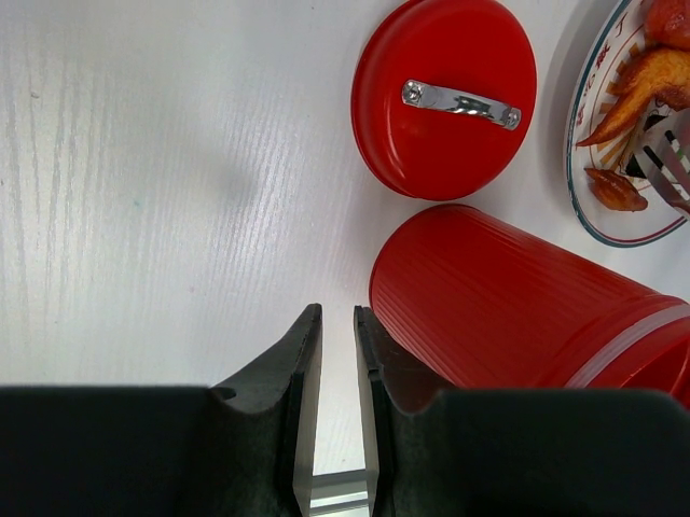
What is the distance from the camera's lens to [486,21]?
20.9 centimetres

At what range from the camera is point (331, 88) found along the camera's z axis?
0.704 ft

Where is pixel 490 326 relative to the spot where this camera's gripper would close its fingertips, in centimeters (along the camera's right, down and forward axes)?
(6.3, 0.8, 3.0)

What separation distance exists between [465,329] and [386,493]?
130mm

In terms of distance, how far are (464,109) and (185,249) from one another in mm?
161

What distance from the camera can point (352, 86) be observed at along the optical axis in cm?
21.8

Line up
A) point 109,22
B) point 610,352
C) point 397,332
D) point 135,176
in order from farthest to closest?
point 397,332 > point 135,176 > point 109,22 > point 610,352

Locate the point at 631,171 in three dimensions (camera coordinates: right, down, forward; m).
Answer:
(0.201, -0.064, 0.294)

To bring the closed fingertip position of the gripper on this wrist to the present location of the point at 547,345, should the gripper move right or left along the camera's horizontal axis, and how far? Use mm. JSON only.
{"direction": "right", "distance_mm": 77}

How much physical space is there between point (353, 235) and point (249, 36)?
118 millimetres

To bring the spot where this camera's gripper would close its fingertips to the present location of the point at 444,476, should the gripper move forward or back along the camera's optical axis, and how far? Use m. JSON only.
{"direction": "back", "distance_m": 0.112}

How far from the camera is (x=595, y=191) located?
0.299 metres

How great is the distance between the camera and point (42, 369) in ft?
0.706

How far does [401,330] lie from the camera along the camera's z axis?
0.774 ft

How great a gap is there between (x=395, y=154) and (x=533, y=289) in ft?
0.313

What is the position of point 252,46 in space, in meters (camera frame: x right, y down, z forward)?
(-0.044, -0.100, 0.194)

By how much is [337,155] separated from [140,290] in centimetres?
12.7

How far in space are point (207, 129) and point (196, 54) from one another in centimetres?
3.3

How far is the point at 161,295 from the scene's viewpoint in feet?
0.733

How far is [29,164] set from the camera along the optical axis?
17.9 centimetres

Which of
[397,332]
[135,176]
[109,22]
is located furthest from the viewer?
[397,332]

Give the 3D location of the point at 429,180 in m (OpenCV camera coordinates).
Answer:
(0.046, -0.045, 0.232)

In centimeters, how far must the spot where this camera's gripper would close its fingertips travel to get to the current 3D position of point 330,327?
12.7

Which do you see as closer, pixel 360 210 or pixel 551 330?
pixel 551 330

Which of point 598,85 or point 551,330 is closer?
point 551,330

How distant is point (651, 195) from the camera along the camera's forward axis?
0.332 meters

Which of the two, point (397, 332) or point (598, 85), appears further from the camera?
point (598, 85)
